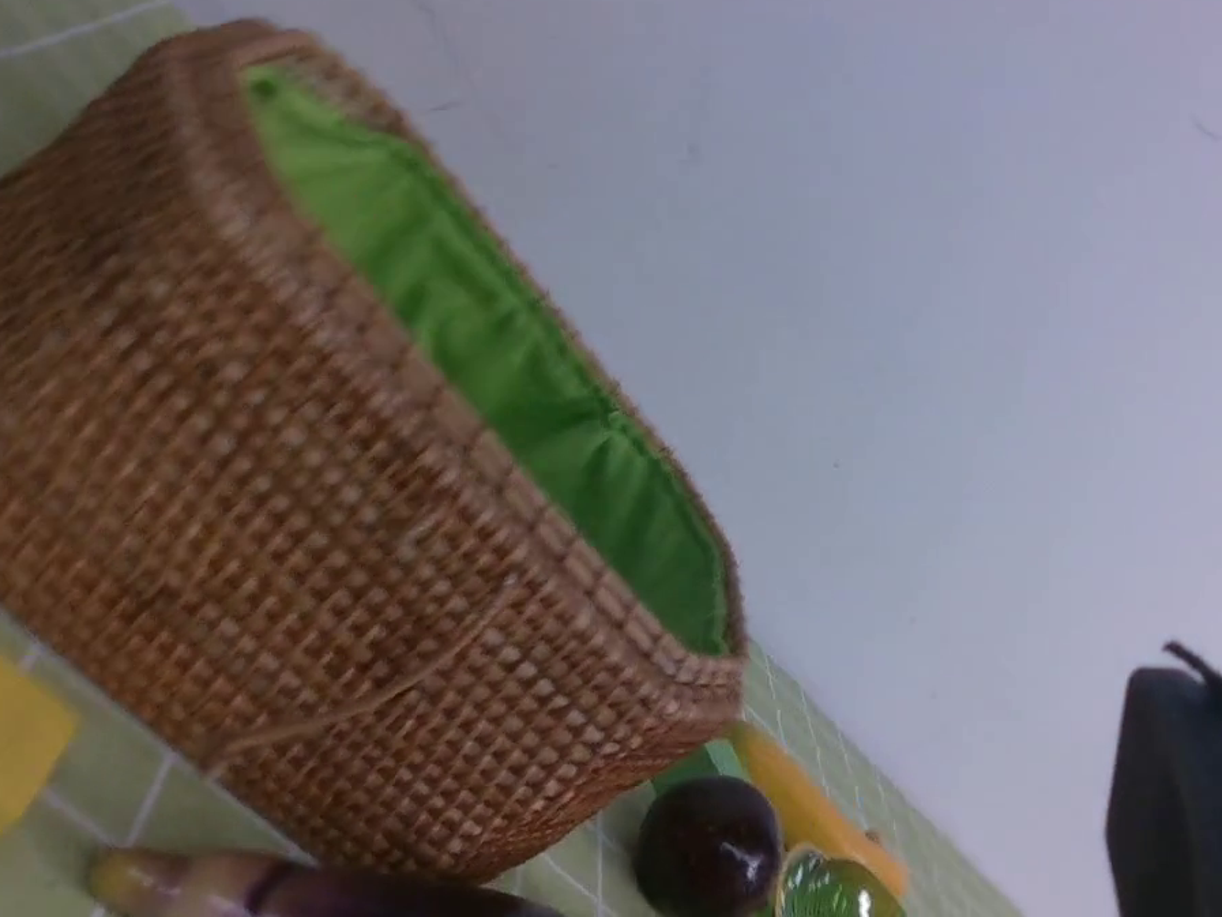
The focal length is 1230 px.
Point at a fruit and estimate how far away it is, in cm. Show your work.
Position in the image: (706, 860)
Edges: (635, 846), (781, 846)
Apparent span = 781 - 635 = 146 px
Real span ≈ 6.3 cm
Distance from the camera = focal length × real span / apparent span = 1230 × 6.3 / 146 = 53.1 cm
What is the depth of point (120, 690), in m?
0.343
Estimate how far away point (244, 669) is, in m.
0.338
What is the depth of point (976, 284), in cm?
76.3
